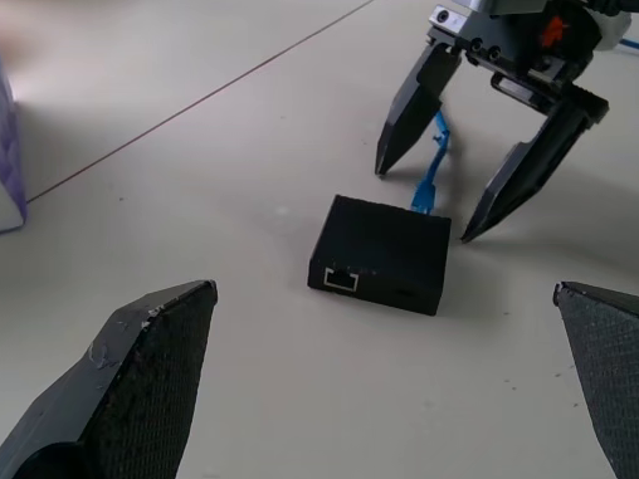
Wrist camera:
[request] Find the distance between the point at <345, 40> and the camera. Answer in a sentence.
[reply] I'd say 397 millimetres.
[request] Find the distance between the point at <146, 145> and the camera. Answer in a sentence.
[reply] I'd say 289 millimetres.
[request] Find the distance between the point at <408, 332> and the camera. Answer in a sentence.
[reply] I'd say 202 millimetres.
[request] Find the distance between the point at <425, 254> and the camera. Answer in a sentence.
[reply] I'd say 214 millimetres.
